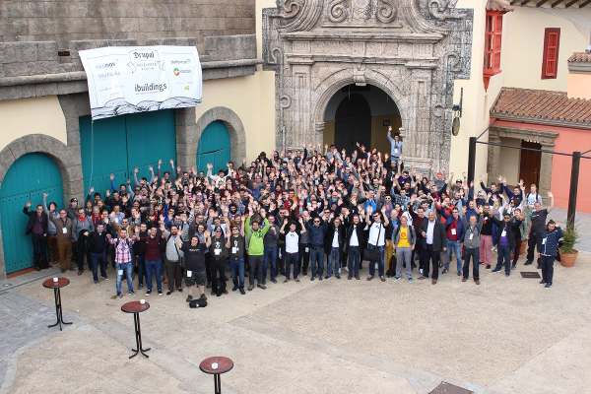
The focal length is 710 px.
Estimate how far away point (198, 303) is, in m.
13.54
